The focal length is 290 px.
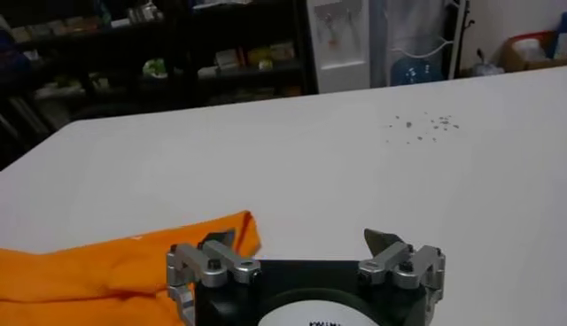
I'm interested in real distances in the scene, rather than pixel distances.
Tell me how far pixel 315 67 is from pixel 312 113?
1.15 meters

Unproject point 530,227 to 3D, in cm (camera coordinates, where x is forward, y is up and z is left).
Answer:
(30.1, -6.6, -25.5)

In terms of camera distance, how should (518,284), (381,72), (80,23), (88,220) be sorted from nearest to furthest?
(518,284) → (88,220) → (381,72) → (80,23)

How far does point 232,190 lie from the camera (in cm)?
43.9

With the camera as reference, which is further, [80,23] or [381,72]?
[80,23]

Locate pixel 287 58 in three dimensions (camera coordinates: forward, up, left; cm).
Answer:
(183.5, 66.6, -0.4)

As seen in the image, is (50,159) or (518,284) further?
(50,159)

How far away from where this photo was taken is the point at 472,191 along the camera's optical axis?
0.35m

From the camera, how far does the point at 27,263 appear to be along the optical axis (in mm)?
387

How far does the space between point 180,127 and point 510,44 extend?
6.440 ft

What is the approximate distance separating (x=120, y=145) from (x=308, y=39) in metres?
1.28

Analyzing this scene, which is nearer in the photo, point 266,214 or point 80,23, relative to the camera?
point 266,214

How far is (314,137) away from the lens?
1.661 ft

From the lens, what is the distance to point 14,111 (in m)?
2.23

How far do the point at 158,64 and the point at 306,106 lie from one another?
1.63 m

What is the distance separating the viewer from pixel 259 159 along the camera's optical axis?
488 mm

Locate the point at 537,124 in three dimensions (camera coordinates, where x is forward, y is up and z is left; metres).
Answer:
(0.420, 0.058, -0.366)

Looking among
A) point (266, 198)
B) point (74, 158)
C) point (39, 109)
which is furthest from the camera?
point (39, 109)

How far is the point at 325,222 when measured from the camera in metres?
0.36

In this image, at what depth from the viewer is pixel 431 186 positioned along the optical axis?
0.37m

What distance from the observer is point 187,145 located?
0.57m

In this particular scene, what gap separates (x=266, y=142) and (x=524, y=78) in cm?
48.2

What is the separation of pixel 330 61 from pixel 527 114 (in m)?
1.27
